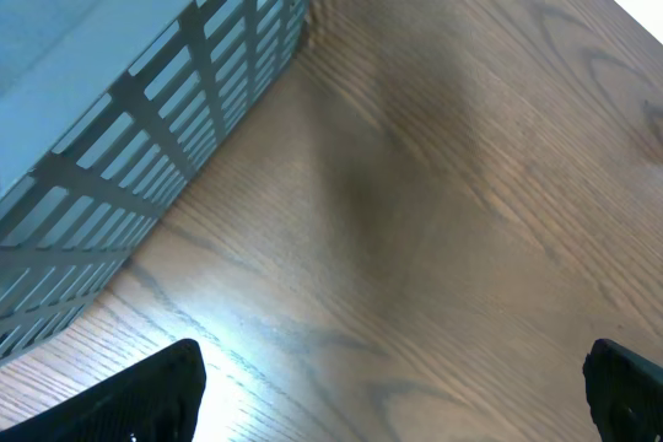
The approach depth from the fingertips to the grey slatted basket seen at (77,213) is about 0.09 m.
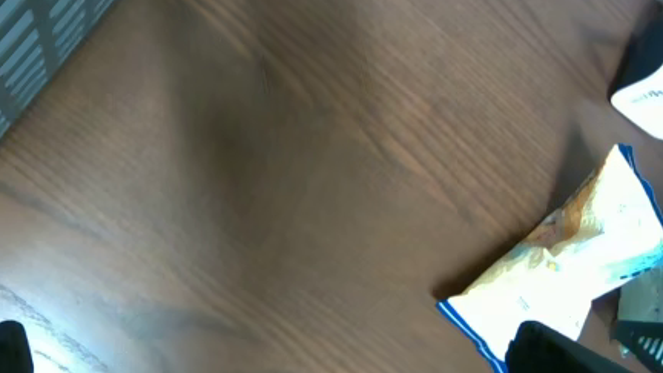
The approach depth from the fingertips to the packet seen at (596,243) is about 0.26 m.
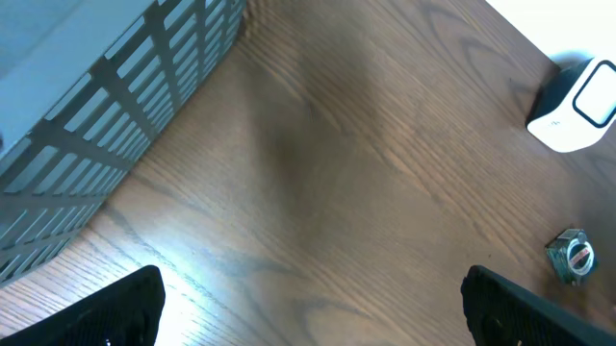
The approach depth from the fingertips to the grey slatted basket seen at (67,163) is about 0.10 m.
